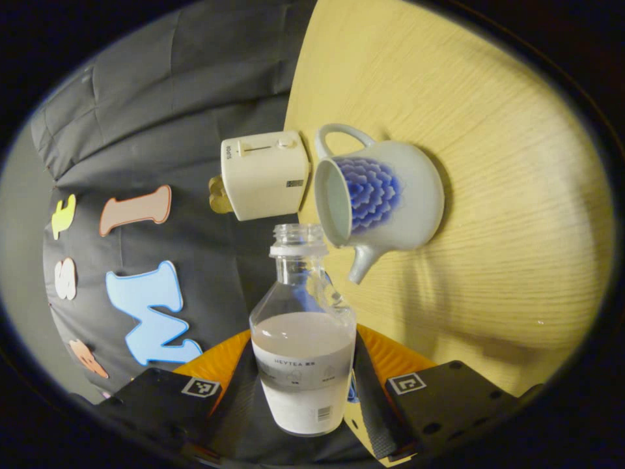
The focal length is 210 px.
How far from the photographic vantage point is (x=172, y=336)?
419 mm

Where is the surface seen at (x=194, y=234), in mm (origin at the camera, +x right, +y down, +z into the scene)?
(-332, 0, 518)

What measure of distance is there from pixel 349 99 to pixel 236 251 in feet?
1.563

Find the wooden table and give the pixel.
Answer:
(500, 195)

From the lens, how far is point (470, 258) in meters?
0.104

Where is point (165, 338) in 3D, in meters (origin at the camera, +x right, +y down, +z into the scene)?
(-0.417, 0.340, 0.412)

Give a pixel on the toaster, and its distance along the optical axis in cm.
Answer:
(262, 172), 32.9 cm

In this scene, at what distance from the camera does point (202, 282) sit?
48.5 centimetres

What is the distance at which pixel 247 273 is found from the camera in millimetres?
515

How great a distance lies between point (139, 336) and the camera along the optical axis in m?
0.390

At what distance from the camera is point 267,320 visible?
0.100m

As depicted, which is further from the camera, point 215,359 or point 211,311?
point 211,311

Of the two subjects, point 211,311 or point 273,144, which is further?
point 211,311

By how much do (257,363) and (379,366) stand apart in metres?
0.070

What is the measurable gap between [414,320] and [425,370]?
110 mm

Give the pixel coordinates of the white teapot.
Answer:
(389,195)

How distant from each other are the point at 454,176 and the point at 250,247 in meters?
0.510

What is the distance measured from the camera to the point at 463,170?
0.095m

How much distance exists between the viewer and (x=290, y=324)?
9.6cm

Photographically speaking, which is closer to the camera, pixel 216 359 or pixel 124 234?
pixel 216 359
